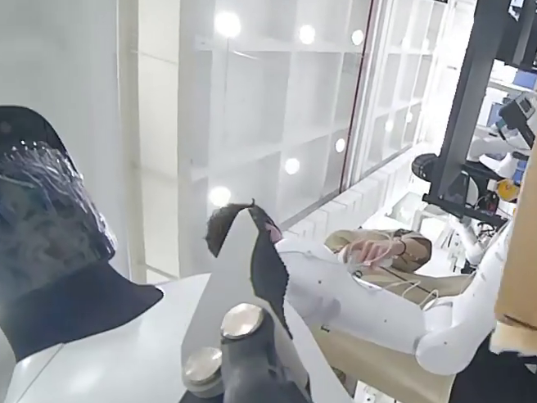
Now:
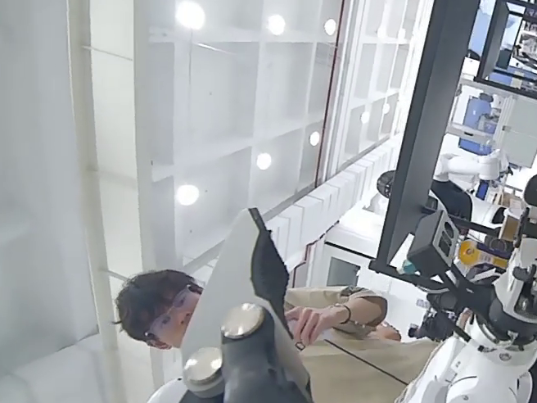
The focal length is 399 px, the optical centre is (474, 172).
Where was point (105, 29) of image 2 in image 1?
[153, 32]
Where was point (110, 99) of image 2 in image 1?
[156, 98]
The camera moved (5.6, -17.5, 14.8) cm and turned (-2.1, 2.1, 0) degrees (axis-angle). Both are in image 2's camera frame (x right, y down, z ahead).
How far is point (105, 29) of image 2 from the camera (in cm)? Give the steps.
Same point in image 1: (153, 32)
Lens distortion: too large to triangulate
Depth by eye ≈ 291.8 cm
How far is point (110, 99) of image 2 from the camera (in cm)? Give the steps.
Same point in image 1: (156, 98)
Lens distortion: too large to triangulate
Depth by eye ≈ 310.0 cm
